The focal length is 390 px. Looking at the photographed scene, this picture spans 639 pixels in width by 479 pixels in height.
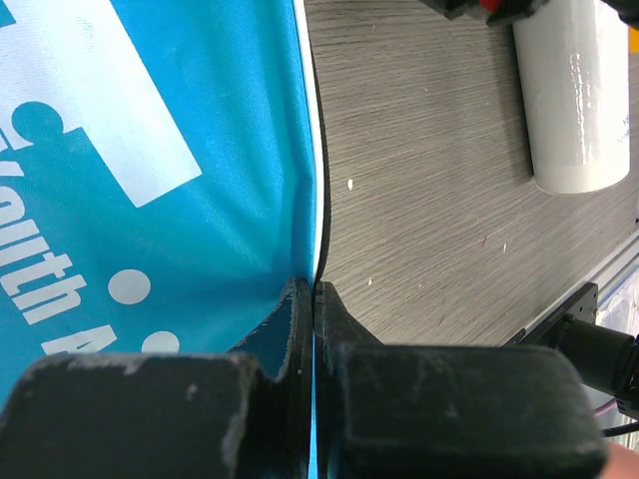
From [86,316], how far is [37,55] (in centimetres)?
8.5

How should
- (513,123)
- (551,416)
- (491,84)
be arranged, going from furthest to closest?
(513,123), (491,84), (551,416)

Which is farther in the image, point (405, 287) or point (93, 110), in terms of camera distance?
point (405, 287)

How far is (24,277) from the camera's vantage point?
0.125m

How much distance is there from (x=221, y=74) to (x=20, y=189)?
76 millimetres

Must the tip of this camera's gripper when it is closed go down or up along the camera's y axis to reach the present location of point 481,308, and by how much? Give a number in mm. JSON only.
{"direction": "down", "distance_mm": 38}

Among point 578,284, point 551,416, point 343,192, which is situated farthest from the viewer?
point 578,284

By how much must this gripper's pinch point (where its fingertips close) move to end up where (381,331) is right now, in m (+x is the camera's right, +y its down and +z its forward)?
(0.043, 0.040, 0.103)

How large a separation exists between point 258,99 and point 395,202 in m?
0.117

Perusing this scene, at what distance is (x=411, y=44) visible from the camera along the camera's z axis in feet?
0.737

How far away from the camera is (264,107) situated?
5.97 inches

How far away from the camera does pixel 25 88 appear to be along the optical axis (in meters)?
0.115

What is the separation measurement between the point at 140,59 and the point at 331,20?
0.099 metres

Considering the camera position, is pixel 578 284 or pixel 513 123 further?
pixel 578 284

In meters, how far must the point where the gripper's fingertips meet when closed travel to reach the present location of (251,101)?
0.076

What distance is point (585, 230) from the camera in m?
0.439

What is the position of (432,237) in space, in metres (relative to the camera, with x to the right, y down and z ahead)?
(0.077, -0.003, 0.268)

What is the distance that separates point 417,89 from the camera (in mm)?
234

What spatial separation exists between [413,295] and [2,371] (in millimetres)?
217

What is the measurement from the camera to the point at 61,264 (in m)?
0.130

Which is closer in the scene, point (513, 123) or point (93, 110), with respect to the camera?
point (93, 110)

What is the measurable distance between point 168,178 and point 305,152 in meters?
0.053

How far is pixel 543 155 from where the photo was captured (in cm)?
30.6

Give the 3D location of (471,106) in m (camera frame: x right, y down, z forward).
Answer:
(0.105, -0.094, 0.270)

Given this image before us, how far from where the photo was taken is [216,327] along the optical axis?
0.162 m

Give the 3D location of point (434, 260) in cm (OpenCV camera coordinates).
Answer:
(8.0, 1.3, 27.3)

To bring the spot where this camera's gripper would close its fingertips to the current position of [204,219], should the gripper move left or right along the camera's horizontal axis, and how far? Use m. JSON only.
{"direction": "left", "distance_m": 0.042}
